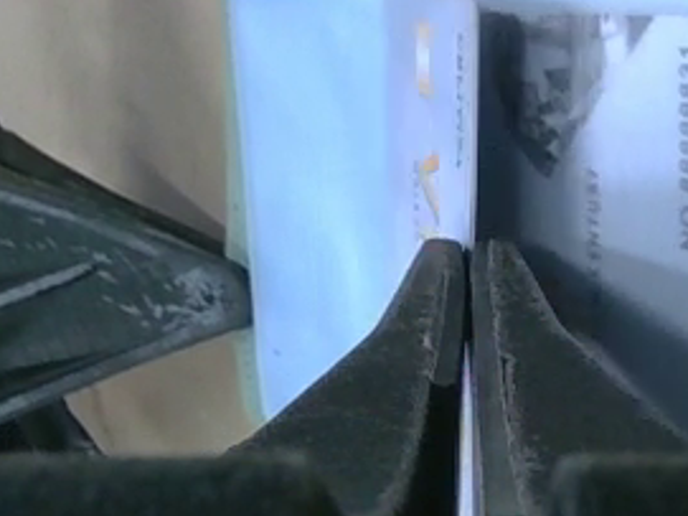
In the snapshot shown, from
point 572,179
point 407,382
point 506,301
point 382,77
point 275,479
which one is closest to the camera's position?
point 275,479

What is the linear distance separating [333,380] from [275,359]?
0.456 feet

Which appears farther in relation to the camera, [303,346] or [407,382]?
[303,346]

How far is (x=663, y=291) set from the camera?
14.3 centimetres

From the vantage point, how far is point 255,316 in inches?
9.40

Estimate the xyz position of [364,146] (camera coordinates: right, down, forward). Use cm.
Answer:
(0.4, -2.1, 20.3)

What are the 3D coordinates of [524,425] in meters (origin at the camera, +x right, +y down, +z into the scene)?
(0.014, 0.013, 0.085)

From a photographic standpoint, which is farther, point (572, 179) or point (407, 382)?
point (572, 179)

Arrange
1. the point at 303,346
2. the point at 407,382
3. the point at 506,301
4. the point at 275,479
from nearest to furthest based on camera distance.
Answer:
the point at 275,479
the point at 407,382
the point at 506,301
the point at 303,346

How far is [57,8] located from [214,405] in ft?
0.46

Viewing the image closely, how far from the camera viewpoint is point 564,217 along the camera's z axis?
0.514ft

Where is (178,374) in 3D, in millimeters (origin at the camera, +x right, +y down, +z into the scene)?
(-44, 31, 317)

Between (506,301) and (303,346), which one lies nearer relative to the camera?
(506,301)

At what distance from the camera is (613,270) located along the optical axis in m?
0.15

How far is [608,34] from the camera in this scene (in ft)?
0.47

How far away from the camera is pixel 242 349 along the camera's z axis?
27.3 centimetres

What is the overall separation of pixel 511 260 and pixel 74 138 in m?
0.25

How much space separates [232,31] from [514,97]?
0.09 metres

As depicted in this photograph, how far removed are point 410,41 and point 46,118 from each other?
0.23m

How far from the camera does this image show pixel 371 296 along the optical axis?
20.7cm

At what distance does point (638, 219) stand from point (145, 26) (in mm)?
183

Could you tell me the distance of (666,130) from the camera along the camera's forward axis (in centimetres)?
13.7

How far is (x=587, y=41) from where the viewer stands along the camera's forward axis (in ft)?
0.48
